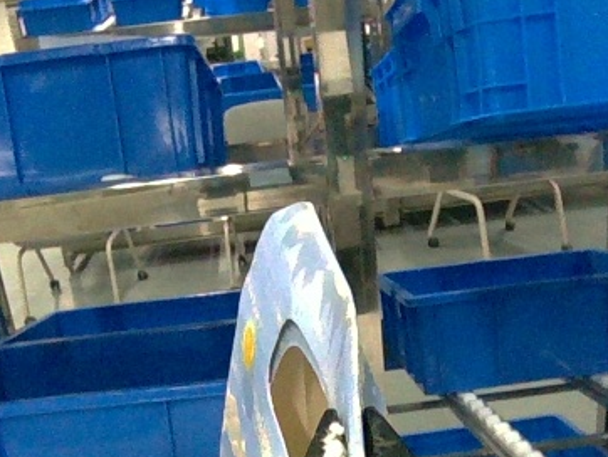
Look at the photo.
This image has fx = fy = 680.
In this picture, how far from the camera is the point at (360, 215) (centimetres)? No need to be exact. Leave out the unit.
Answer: 61
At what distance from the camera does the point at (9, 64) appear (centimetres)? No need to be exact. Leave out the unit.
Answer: 83
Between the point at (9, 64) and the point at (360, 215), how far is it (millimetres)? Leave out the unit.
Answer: 503
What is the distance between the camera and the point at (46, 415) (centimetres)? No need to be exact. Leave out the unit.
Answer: 70
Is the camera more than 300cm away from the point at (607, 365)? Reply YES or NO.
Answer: NO
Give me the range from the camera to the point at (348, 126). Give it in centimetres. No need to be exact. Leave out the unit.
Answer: 59
